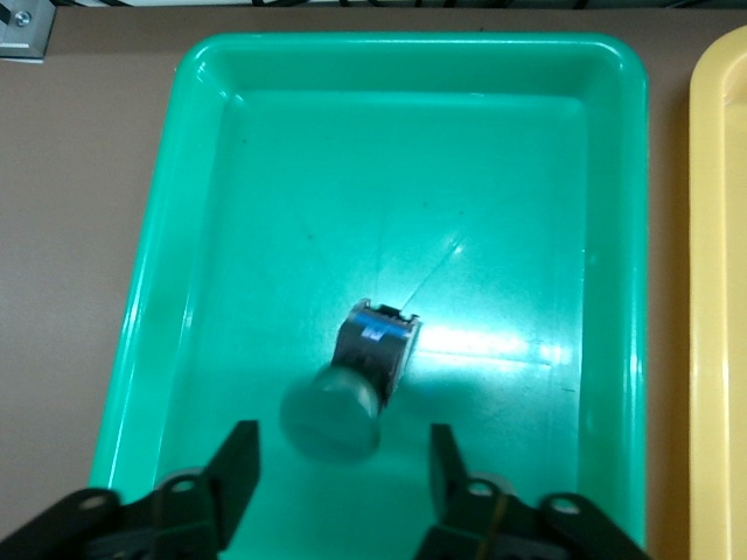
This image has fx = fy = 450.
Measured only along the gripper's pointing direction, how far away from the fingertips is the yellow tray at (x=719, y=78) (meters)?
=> 0.062 meters or so.
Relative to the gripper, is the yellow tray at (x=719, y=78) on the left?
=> no
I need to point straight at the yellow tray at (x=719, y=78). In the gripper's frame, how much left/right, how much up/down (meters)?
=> Shift 0.173 meters right and 0.149 meters up.
